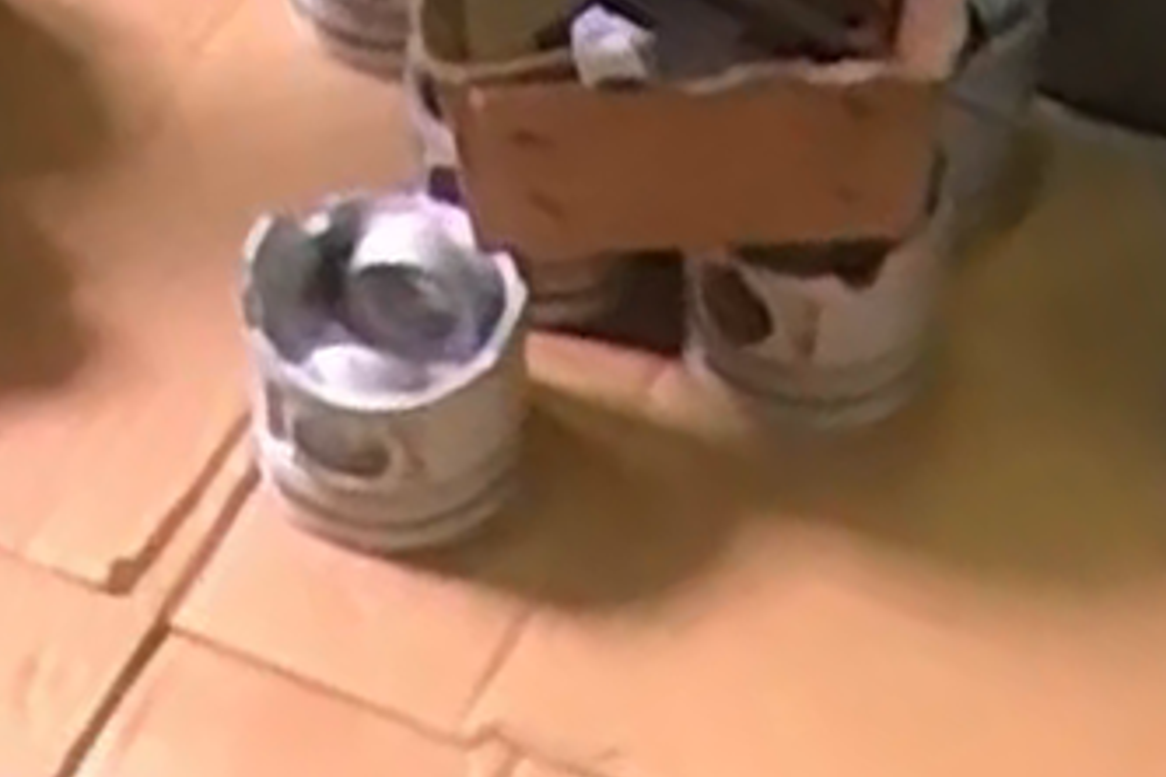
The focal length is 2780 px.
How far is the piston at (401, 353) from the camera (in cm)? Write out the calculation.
Endpoints: (382, 194), (382, 556)
Real span ~ 12.3 cm
Span in pixels = 556 - 194 = 362 px
Depth = focal length * real span / span in pixels = 2780 * 12.3 / 362 = 94.5 cm
